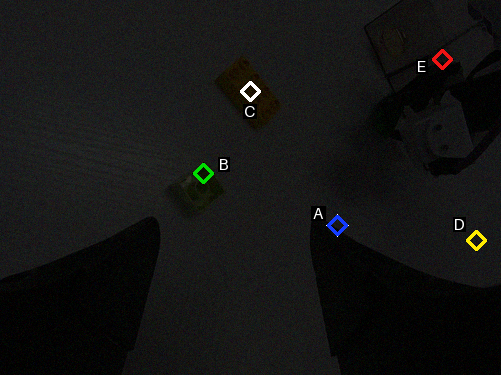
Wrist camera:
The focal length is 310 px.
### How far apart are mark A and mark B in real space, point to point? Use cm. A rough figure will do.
about 18cm

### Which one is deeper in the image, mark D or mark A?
mark D

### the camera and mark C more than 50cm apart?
no

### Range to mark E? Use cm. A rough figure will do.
about 54cm

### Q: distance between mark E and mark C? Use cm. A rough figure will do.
about 45cm

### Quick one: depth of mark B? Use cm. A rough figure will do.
about 26cm

